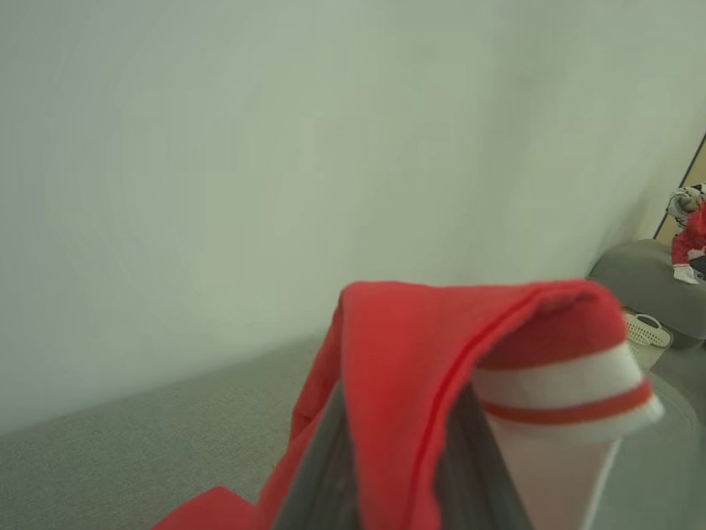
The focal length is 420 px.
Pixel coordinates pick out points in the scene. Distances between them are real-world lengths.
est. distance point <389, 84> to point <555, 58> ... 0.376 m
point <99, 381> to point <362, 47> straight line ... 0.476 m
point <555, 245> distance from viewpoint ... 1.065 m
